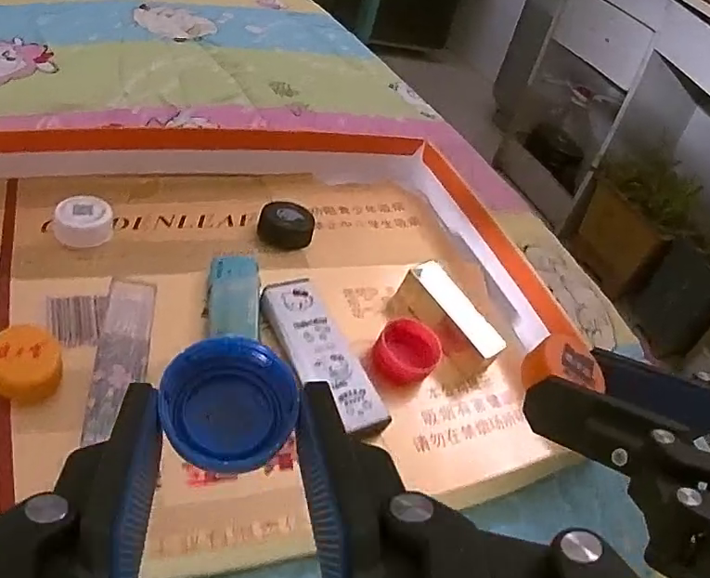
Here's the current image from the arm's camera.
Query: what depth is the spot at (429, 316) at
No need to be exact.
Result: roughly 283 mm
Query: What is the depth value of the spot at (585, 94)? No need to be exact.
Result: roughly 1459 mm
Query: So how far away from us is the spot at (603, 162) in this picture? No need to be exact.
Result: roughly 1327 mm
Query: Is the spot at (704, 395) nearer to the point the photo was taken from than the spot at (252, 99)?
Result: yes
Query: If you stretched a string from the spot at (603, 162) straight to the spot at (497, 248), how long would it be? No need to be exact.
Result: roughly 1183 mm
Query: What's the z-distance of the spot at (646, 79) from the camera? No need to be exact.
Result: roughly 1184 mm
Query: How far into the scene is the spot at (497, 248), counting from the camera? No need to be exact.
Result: roughly 324 mm
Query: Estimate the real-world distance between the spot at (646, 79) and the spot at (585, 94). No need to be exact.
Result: roughly 285 mm
